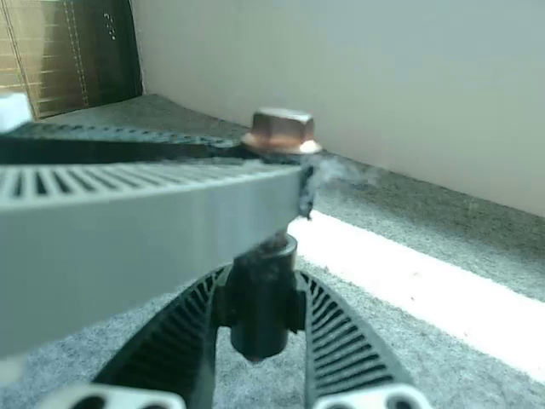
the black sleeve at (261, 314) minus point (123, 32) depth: -558 millimeters
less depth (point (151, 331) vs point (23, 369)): Point (151, 331)
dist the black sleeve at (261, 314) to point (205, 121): 548 millimeters
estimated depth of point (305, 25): 487 millimeters
